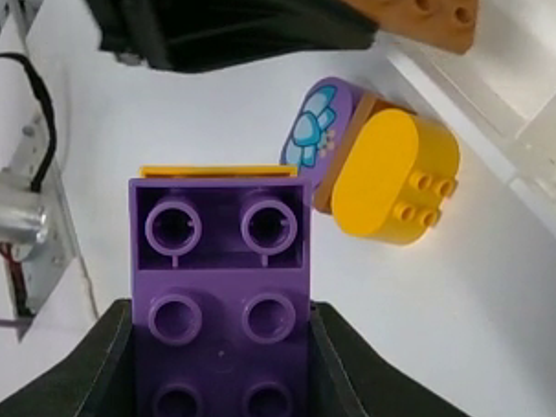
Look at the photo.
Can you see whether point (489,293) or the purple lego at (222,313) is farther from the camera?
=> point (489,293)
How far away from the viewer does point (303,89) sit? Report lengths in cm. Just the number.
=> 43.4
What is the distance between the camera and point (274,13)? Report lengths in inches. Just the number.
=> 10.2
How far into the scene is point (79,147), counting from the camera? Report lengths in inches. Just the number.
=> 25.9
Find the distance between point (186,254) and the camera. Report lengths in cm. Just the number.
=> 12.6
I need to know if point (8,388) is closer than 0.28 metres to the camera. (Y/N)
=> N.
